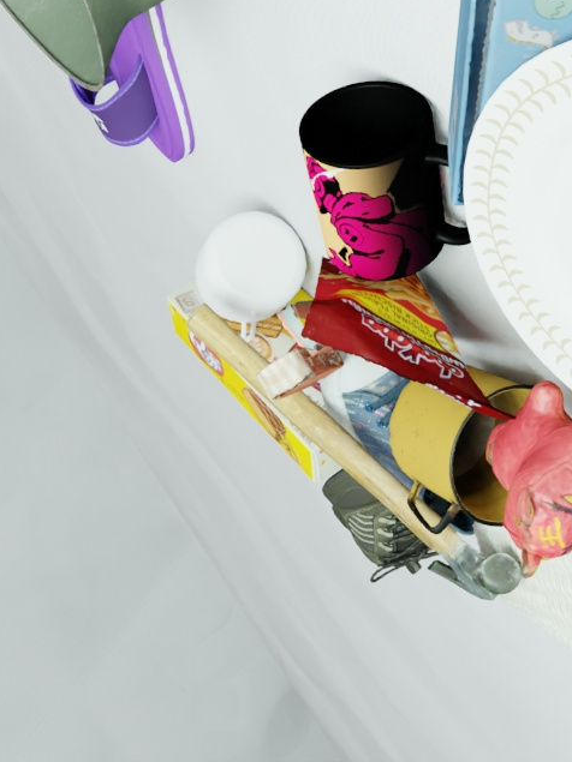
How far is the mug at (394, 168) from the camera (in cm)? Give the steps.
Edges: (355, 83), (405, 278)
True span ≈ 12.6 cm
Span in pixels = √((405 − 355)² + (278 − 83)²) = 201 px
Focal length ≈ 1100 px
Depth = focal length × true span / span in pixels = 1100 × 12.6 / 201 = 69.0 cm
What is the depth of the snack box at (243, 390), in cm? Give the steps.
Edges: (173, 293), (337, 470)
True span ≈ 22.9 cm
Span in pixels = √((337 − 173)² + (470 − 293)²) = 241 px
Depth = focal length × true span / span in pixels = 1100 × 22.9 / 241 = 104.5 cm
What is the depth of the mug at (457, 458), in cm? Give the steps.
Edges: (469, 365), (441, 498)
True span ≈ 9.8 cm
Span in pixels = √((469 − 441)² + (498 − 365)²) = 136 px
Depth = focal length × true span / span in pixels = 1100 × 9.8 / 136 = 79.3 cm
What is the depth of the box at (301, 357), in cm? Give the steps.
Edges: (264, 394), (341, 351)
True span ≈ 6.2 cm
Span in pixels = √((341 − 264)² + (394 − 351)²) = 88 px
Depth = focal length × true span / span in pixels = 1100 × 6.2 / 88 = 77.5 cm
